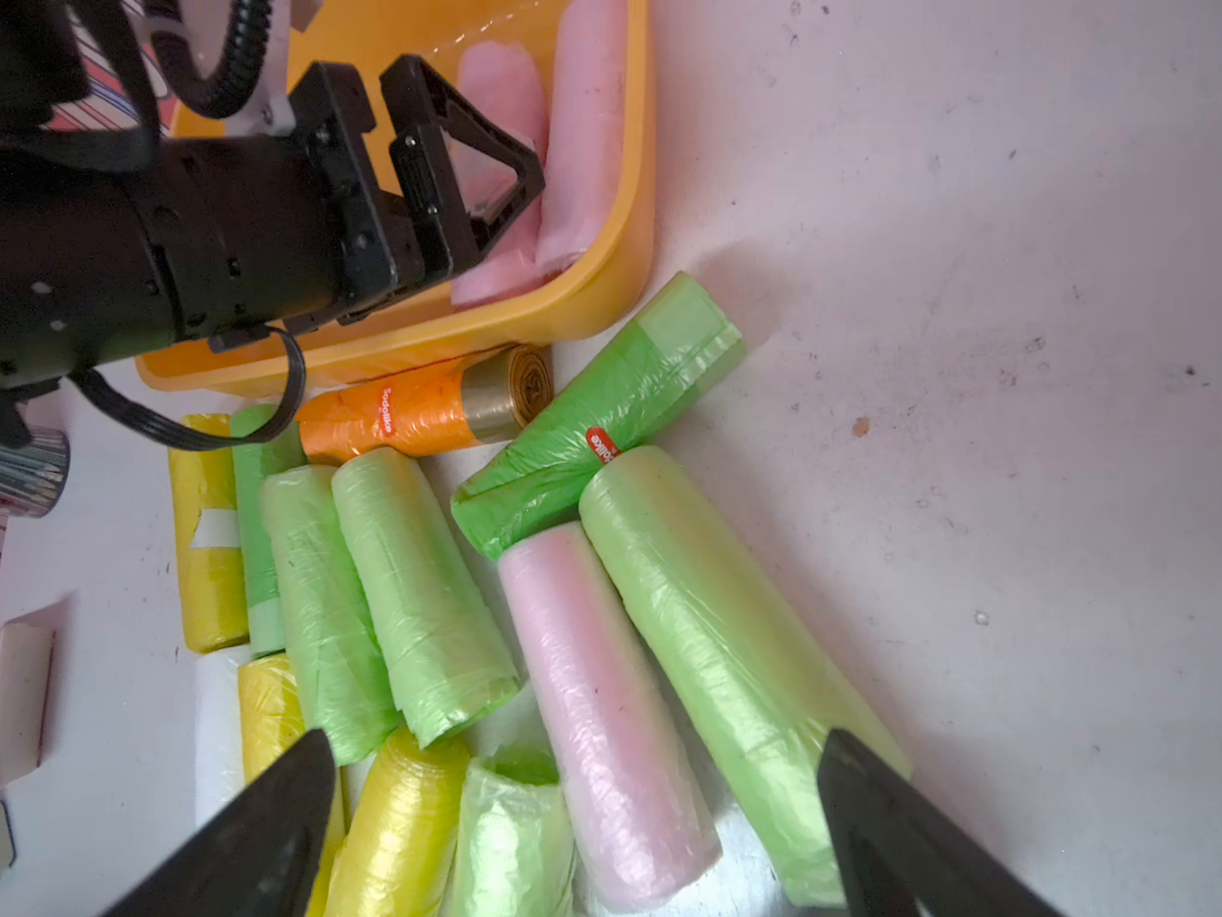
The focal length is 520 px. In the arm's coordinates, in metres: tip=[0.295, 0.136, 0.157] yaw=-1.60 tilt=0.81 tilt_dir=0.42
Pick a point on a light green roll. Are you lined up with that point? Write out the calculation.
Light green roll: pixel (725, 634)
Spot straight below the gripper: (700, 684)
Error right in the picture: about 0.010 m
Error up in the picture: about 0.016 m
Picture right, in the arm's axes = (cos(yaw), sin(yaw)) = (cos(-1.60), sin(-1.60)) = (-0.029, -1.000)
Picture up, in the arm's axes = (-sin(yaw), cos(yaw)) = (1.000, -0.029)
Move = error right * picture right + error up * picture up = 0.010 * (-0.029, -1.000) + 0.016 * (1.000, -0.029) = (0.016, -0.010) m
Target = tip + move = (0.295, 0.136) + (0.016, -0.010) = (0.311, 0.126) m
Distance to move = sqrt(0.016^2 + (-0.010)^2) = 0.019 m
Lined up (within 0.02 m)? 0.019 < 0.02, so yes
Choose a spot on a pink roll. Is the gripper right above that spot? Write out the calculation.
Pink roll: pixel (596, 682)
Spot straight below the gripper: (700, 684)
Error right in the picture: about -0.040 m
Error up in the picture: about -0.001 m
Picture right, in the arm's axes = (cos(yaw), sin(yaw)) = (cos(-1.60), sin(-1.60)) = (-0.029, -1.000)
Picture up, in the arm's axes = (-sin(yaw), cos(yaw)) = (1.000, -0.029)
Move = error right * picture right + error up * picture up = -0.040 * (-0.029, -1.000) + (-0.001) * (1.000, -0.029) = (0.000, 0.040) m
Target = tip + move = (0.295, 0.136) + (0.000, 0.040) = (0.295, 0.176) m
Distance to move = sqrt(0.000^2 + 0.040^2) = 0.040 m
Lined up (within 0.02 m)? 0.040 >= 0.02, so no
